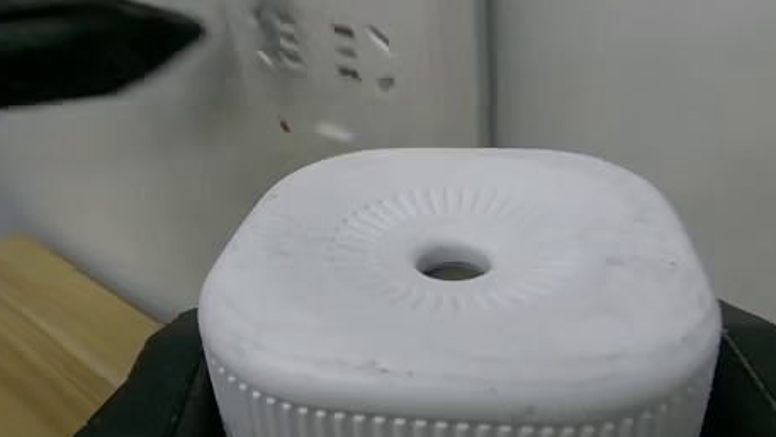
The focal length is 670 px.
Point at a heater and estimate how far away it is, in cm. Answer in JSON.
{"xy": [455, 374], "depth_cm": 5.9}
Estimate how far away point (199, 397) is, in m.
0.072
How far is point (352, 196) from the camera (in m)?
0.091
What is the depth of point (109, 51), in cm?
17.6
